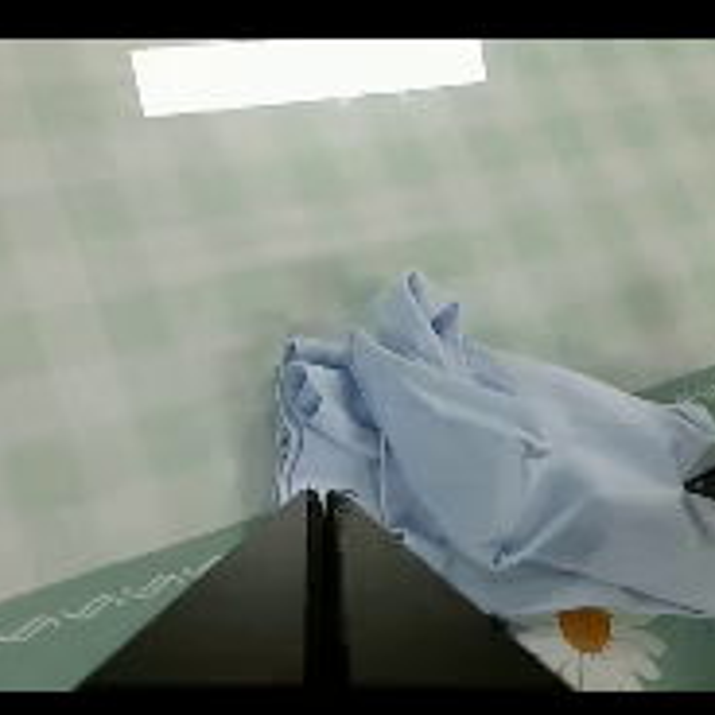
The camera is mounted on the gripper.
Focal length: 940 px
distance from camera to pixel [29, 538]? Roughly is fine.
Around 49cm.
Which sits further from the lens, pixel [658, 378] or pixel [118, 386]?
Pixel [658, 378].
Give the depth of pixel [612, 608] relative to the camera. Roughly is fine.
61cm, roughly.
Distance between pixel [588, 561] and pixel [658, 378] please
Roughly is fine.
The distance is about 18cm.
